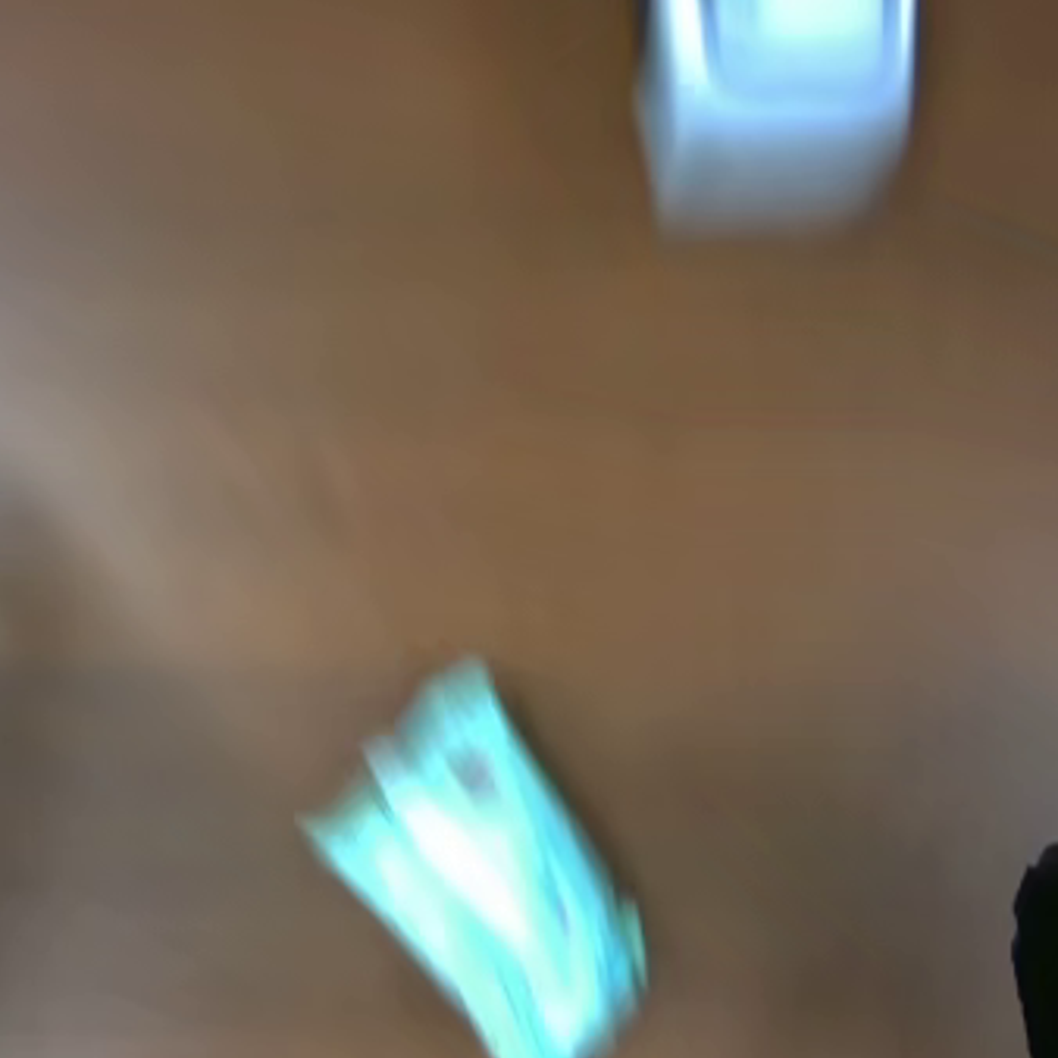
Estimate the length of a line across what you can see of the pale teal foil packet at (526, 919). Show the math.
Real size ~ 13.0 cm
Opposite edges: (386, 740), (613, 1031)
Size in the image = sqrt((613 - 386)**2 + (1031 - 740)**2) = 369 px
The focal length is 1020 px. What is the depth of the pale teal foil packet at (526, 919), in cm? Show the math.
Distance = focal length * real size / size in the image = 1020 * 13.0 / 369 = 35.9 cm
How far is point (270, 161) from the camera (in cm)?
39.9
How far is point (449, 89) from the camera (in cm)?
40.8
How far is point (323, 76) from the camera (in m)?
0.405
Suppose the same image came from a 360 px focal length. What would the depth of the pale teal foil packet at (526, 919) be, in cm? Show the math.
Distance = focal length * real size / size in the image = 360 * 13.0 / 369 = 12.7 cm
